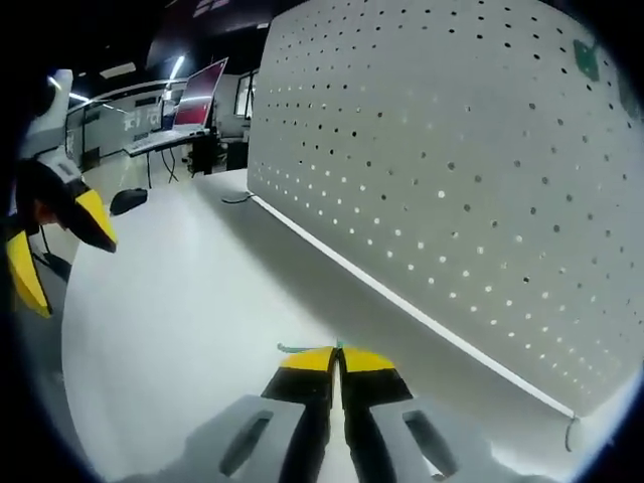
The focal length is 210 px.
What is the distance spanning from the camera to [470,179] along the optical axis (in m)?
0.135

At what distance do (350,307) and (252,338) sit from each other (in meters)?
0.101

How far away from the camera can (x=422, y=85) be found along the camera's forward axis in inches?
5.12

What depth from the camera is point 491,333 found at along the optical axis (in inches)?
5.92

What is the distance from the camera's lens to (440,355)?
0.554 feet

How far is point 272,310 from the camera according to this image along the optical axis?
0.617 feet

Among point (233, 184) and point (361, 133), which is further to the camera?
point (233, 184)

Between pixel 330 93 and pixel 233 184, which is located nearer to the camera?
pixel 330 93

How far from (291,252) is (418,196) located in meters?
0.168

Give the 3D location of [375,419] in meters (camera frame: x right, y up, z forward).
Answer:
(0.012, -0.051, 0.047)

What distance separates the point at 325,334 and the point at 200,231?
9.07 inches

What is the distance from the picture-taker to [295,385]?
2.55 inches

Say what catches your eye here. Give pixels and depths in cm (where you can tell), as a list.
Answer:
- monitor (196,95): 47.9 cm
- green hook (294,349)
- pegboard (454,170): 14.2 cm

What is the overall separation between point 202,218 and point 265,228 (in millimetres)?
112

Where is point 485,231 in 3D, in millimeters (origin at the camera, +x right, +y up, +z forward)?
(121, 12, 138)

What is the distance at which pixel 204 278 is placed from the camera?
200 mm

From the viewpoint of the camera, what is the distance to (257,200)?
1.251 feet

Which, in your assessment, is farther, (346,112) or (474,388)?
(346,112)
